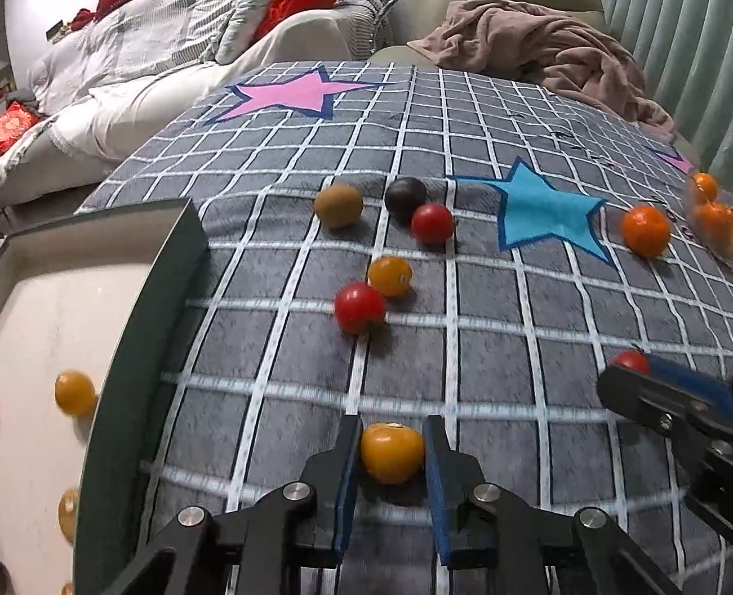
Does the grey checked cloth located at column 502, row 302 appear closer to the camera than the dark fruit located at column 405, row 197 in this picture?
Yep

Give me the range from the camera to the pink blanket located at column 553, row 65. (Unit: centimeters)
From the lens, the pink blanket located at column 553, row 65 is about 65.5 cm away.

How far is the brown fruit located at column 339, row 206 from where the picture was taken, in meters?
The camera sees the brown fruit located at column 339, row 206 at a depth of 0.186 m.

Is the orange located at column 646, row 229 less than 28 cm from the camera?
Yep

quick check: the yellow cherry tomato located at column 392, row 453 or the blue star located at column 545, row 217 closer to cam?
Looking at the yellow cherry tomato located at column 392, row 453 and the blue star located at column 545, row 217, what sits nearer the lens is the yellow cherry tomato.

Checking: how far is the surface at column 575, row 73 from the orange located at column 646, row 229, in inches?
The Euclidean distance from the surface at column 575, row 73 to the orange located at column 646, row 229 measures 30.6 in.

